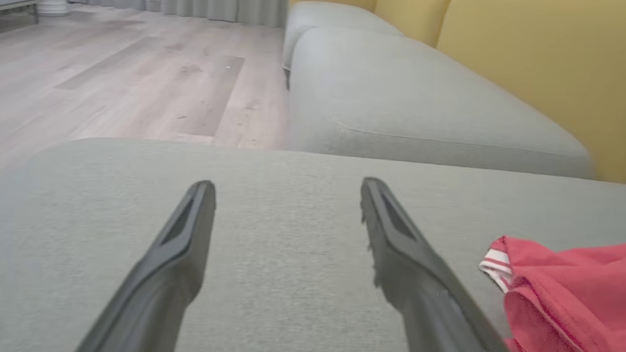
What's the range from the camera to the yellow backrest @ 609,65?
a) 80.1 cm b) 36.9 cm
a

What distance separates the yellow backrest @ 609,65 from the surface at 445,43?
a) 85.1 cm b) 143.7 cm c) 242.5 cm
a

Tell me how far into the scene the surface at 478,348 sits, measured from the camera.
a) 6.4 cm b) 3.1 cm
a

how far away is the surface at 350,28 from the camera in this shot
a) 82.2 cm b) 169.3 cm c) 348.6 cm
b

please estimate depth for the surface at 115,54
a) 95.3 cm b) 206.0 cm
b

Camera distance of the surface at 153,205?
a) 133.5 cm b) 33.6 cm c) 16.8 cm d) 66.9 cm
b

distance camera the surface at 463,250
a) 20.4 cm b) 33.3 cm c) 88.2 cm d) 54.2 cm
b

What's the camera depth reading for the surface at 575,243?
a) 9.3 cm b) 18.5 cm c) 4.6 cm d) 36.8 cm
d

